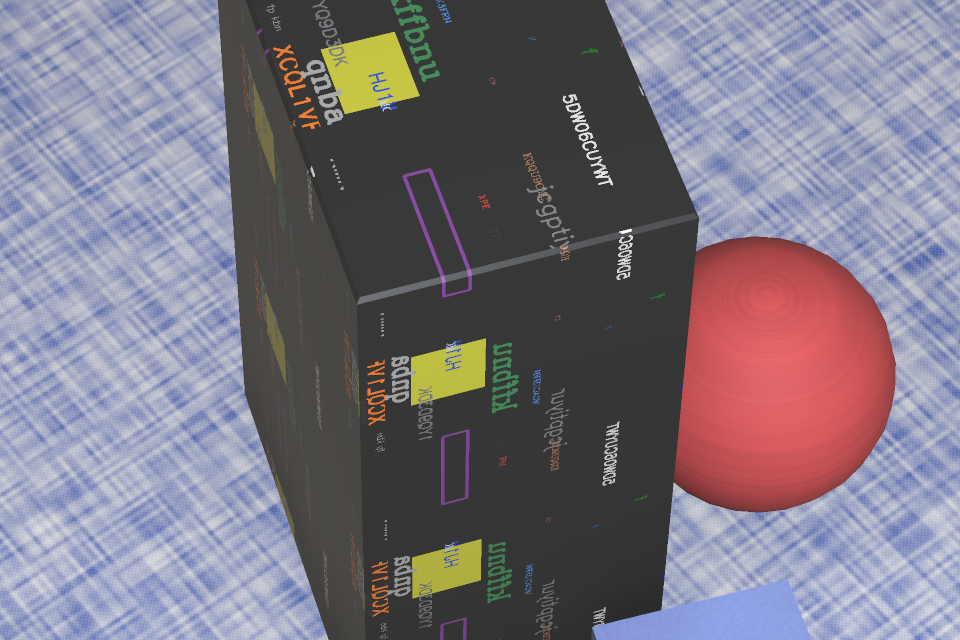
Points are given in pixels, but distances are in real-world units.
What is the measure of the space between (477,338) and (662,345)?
39 mm

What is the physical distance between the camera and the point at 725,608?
761 mm

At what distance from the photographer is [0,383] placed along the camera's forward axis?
2.746 feet

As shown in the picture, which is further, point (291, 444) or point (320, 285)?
point (291, 444)

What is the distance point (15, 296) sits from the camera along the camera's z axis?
850mm

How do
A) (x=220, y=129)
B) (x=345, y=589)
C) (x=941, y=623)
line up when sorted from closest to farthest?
(x=345, y=589)
(x=941, y=623)
(x=220, y=129)

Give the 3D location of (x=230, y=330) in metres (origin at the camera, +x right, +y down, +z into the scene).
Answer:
(-0.054, 0.002, 0.846)

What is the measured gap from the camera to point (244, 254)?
0.779 m

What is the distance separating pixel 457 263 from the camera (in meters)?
0.659

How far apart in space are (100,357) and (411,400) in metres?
0.172

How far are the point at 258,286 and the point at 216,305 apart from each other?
8.0 cm

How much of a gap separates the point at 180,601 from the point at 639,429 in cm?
13.4

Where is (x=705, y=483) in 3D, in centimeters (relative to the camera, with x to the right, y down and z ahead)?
(4.6, 3.3, 79.2)

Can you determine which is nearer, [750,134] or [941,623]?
[941,623]

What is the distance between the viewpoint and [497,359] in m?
0.682

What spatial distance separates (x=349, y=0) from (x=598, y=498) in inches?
4.26

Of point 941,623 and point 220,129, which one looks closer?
point 941,623

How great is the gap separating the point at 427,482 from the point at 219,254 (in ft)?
0.533

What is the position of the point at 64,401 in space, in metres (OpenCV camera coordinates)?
(-0.089, 0.017, 0.835)

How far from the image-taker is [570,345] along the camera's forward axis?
2.250 ft

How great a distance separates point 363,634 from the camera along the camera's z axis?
0.748 metres

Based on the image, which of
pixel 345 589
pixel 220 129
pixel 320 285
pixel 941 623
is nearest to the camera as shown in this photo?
pixel 320 285

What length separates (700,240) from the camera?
861 millimetres
